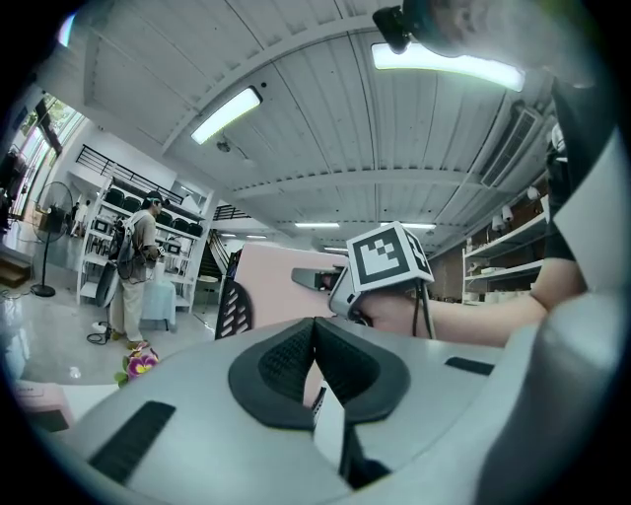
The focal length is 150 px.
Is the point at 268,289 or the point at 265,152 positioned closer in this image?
the point at 268,289

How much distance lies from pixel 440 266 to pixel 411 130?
15.267ft

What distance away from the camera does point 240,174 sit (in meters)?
2.705

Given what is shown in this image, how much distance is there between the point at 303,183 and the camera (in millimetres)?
2619

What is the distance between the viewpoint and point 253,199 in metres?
3.720

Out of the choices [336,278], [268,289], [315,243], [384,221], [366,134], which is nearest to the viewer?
[336,278]

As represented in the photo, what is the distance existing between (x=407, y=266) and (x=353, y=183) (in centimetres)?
250.3

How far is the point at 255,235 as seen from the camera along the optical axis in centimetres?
521.2

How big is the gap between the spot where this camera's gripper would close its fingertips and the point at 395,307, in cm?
8.7

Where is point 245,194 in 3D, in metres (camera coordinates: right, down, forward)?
(-1.587, -1.244, 3.225)

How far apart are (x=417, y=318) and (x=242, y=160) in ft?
10.000

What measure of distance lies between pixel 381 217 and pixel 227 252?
5284mm

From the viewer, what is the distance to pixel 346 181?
230.6 centimetres

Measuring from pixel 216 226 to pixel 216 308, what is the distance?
350.2cm

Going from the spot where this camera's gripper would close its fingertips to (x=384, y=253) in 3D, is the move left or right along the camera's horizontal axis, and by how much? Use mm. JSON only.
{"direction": "right", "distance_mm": 64}

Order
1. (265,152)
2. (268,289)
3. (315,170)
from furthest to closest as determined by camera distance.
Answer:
1. (315,170)
2. (265,152)
3. (268,289)

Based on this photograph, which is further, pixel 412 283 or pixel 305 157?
pixel 305 157

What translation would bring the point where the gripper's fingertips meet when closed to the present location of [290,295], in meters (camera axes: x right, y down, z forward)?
(-0.047, 0.028, 0.134)

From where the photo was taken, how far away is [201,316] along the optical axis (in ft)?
7.288

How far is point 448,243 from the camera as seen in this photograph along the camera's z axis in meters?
3.735

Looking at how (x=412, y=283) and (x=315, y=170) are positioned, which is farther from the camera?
(x=315, y=170)

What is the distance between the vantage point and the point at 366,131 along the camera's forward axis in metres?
1.510

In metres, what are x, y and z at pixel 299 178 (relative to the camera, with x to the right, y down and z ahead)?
(-0.267, -1.320, 2.664)

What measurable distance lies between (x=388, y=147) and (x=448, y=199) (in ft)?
5.722

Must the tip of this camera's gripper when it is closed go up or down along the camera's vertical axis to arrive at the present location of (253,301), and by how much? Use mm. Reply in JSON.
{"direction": "down", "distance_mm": 51}

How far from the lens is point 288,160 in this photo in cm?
224.0

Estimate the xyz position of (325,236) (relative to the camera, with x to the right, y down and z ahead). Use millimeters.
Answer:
(466, -422, 5509)
